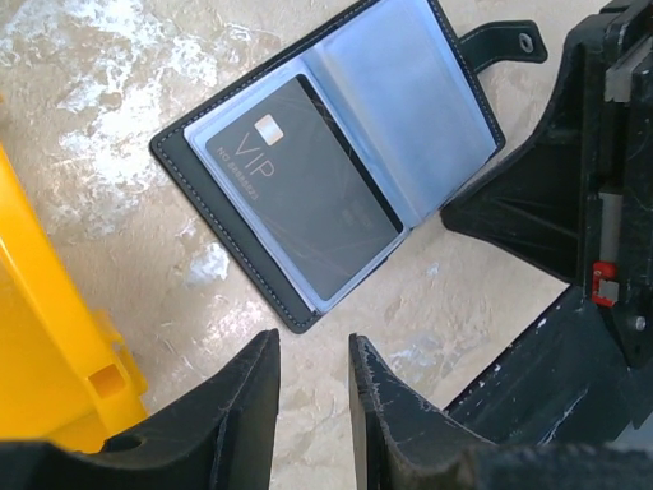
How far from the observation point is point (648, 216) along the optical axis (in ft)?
0.51

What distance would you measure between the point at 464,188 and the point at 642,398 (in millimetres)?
226

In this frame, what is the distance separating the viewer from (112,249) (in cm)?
19.4

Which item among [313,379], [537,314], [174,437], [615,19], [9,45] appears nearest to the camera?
[174,437]

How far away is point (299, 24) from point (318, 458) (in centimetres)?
20.1

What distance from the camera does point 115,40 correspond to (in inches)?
7.52

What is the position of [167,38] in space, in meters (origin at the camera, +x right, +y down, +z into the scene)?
(-0.062, -0.081, 0.199)

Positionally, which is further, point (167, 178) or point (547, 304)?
point (547, 304)

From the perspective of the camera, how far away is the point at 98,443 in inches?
7.51

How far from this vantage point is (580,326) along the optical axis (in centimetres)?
31.0

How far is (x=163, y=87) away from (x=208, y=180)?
1.59 inches

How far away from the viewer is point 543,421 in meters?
0.30

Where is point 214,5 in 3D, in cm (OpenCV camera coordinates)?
(-4.6, -9.8, 20.6)

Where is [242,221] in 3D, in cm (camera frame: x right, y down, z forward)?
(-3.4, -1.0, 20.7)

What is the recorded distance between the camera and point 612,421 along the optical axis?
1.060 ft

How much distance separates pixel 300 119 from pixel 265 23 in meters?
0.04

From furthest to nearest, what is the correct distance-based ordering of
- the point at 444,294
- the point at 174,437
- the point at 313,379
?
the point at 444,294
the point at 313,379
the point at 174,437

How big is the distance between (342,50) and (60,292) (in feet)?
0.51

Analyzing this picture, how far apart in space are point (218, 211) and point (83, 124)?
5.8 centimetres

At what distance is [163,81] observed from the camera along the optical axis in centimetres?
19.9

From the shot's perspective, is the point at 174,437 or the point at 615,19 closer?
the point at 174,437

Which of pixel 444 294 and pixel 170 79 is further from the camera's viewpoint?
pixel 444 294

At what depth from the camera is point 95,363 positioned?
0.397 feet
